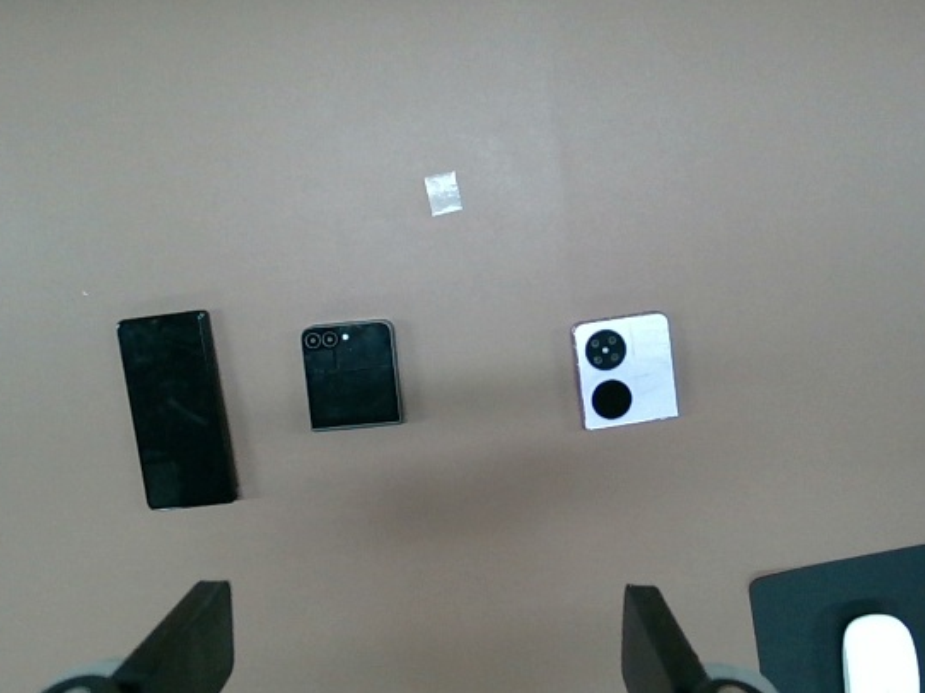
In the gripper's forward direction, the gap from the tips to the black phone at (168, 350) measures 35.9 cm.
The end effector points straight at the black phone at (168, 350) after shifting 23.0 cm to the left and 2.9 cm up.
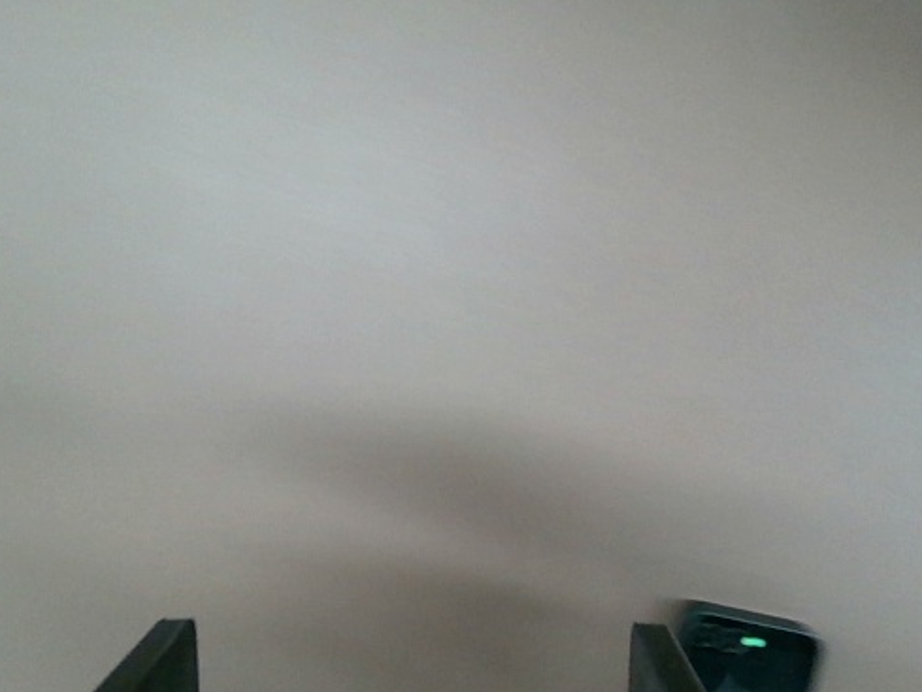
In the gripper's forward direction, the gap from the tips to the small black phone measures 18.0 cm.
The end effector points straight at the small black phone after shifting 15.0 cm to the right and 9.9 cm down.
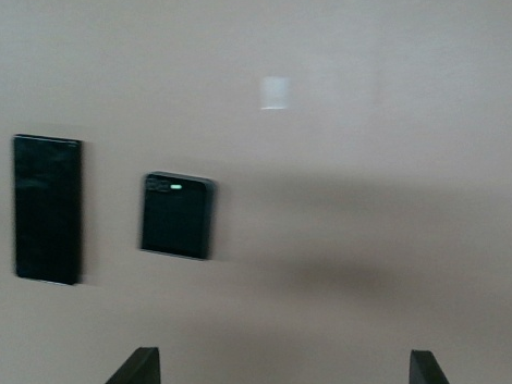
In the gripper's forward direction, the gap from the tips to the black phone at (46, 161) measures 27.6 cm.
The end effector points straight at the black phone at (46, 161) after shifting 26.6 cm to the left and 7.8 cm up.
